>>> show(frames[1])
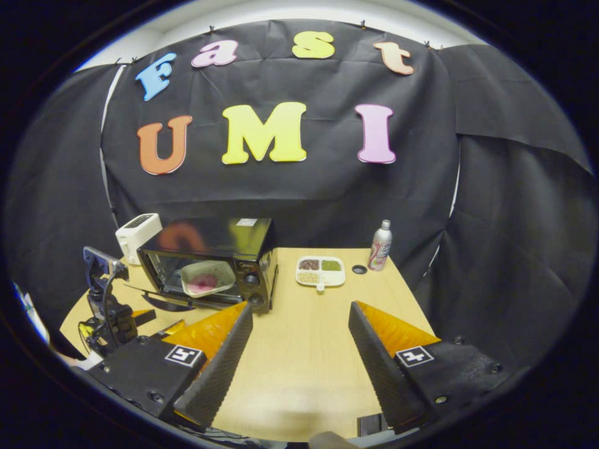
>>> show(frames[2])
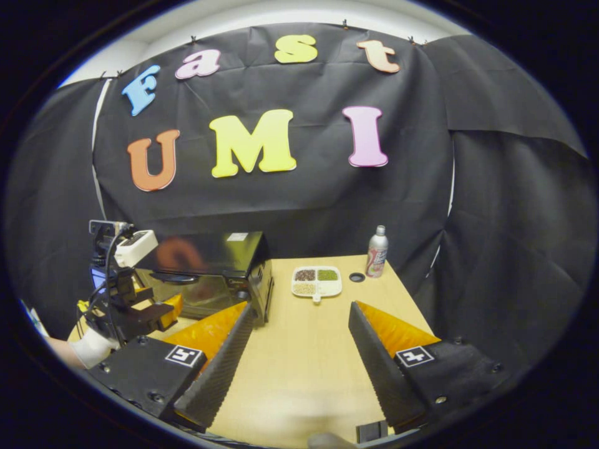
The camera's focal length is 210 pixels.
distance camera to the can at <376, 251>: 573 millimeters
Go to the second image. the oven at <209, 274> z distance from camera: 363 millimeters
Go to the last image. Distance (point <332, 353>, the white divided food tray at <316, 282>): 275 millimeters
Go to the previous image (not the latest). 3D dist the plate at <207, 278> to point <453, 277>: 1029 millimeters
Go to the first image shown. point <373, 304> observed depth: 479 millimeters
